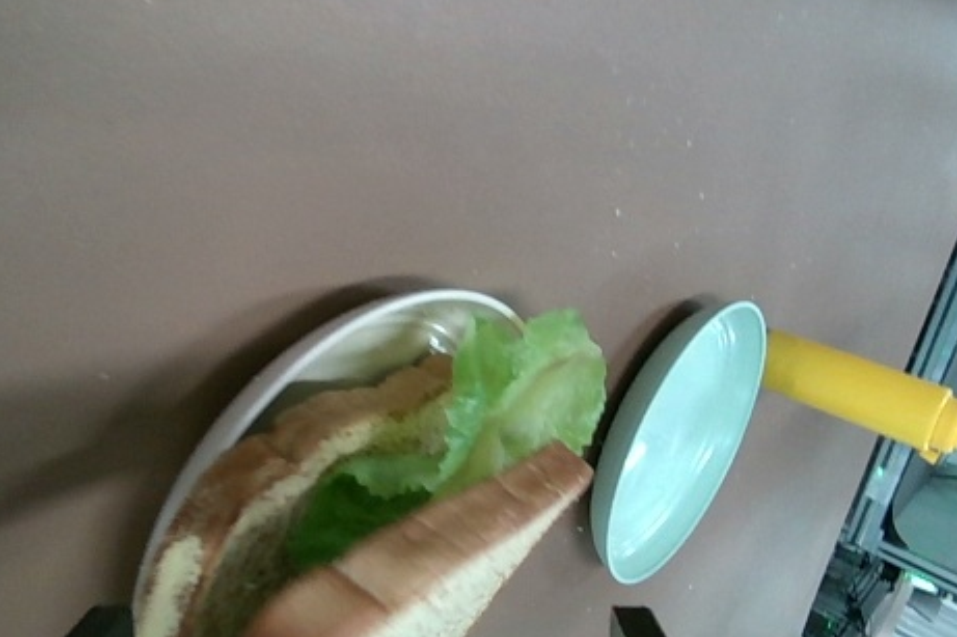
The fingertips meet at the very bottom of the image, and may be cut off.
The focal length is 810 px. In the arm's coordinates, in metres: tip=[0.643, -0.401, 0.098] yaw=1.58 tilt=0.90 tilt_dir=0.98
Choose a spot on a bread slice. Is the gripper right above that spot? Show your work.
Bread slice: pixel (358, 631)
Where the gripper would land: (115, 407)
Gap right in the image: about 0.009 m
Gap up in the image: about -0.027 m
Image right, in the arm's axes = (cos(yaw), sin(yaw)) = (cos(1.58), sin(1.58)) = (-0.009, 1.000)
Image up, in the arm's axes = (-sin(yaw), cos(yaw)) = (-1.000, -0.009)
Move = gap right * image right + gap up * image up = 0.009 * (-0.009, 1.000) + (-0.027) * (-1.000, -0.009) = (0.027, 0.009) m
Target = tip + move = (0.643, -0.401) + (0.027, 0.009) = (0.670, -0.392) m
Length of the move = sqrt(0.027^2 + 0.009^2) = 0.028 m
Lined up (within 0.02 m)? 0.028 >= 0.02, so no
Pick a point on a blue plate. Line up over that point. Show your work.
Blue plate: pixel (679, 424)
Where the gripper would land: (115, 407)
Gap right in the image: about 0.367 m
Gap up in the image: about -0.220 m
Image right, in the arm's axes = (cos(yaw), sin(yaw)) = (cos(1.58), sin(1.58)) = (-0.009, 1.000)
Image up, in the arm's axes = (-sin(yaw), cos(yaw)) = (-1.000, -0.009)
Move = gap right * image right + gap up * image up = 0.367 * (-0.009, 1.000) + (-0.220) * (-1.000, -0.009) = (0.217, 0.369) m
Target = tip + move = (0.643, -0.401) + (0.217, 0.369) = (0.860, -0.032) m
Length of the move = sqrt(0.217^2 + 0.369^2) = 0.428 m
Lined up to begin with (within 0.02 m)? 0.428 >= 0.02, so no
